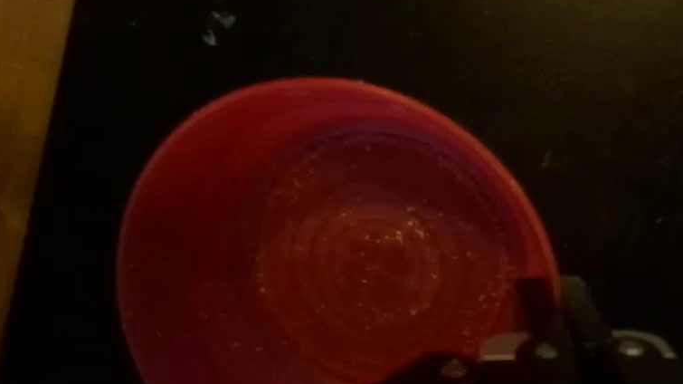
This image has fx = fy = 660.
Query: In this photo, does the spot at pixel column 583, row 123 lie less than 400 mm from the point the shot was taken from? True or false?
Result: true
Query: In this photo, does the spot at pixel column 368, row 22 lie less than 390 mm from the point the shot was taken from? True or false?
Result: true
Query: In this photo, does the spot at pixel column 241, row 46 lie less than 400 mm from the point the shot was taken from? True or false?
Result: true
Query: In this photo, does the spot at pixel column 213, row 182 lie less than 400 mm from the point the shot was taken from? True or false?
Result: true
Query: In this photo, does the spot at pixel column 307, row 176 lie less than 100 mm from the point the shot was taken from? True or false?
Result: false
Query: In this photo, does the spot at pixel column 379, row 136 lie less than 100 mm from the point the shot was taken from? True or false?
Result: false
Query: In three-dimensional space, how far apart are the spot at pixel column 379, row 136 and the spot at pixel column 4, row 112?
Result: about 1509 mm
